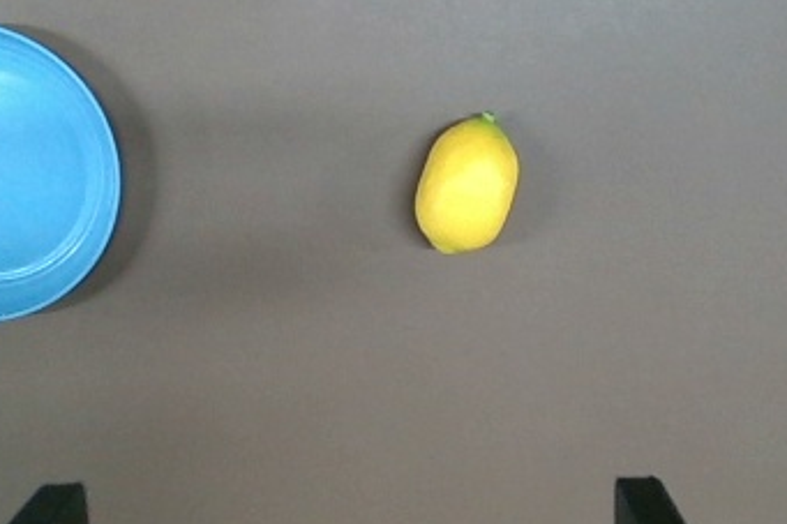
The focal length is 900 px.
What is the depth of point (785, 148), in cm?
60.6
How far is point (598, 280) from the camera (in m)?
0.619
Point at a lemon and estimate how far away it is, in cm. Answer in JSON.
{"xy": [467, 185], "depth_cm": 54.0}
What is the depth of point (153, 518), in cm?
64.2
